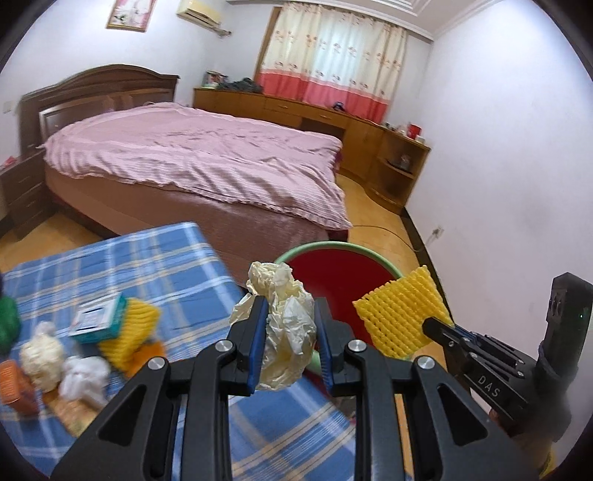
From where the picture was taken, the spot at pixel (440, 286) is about 1.22 m away.
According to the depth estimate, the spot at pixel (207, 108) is 2.67 m from the camera.
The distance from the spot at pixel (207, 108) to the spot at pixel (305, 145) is 2.30 m.
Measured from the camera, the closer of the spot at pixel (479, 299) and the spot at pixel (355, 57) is the spot at pixel (479, 299).
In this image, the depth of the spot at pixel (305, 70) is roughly 2.42 m.
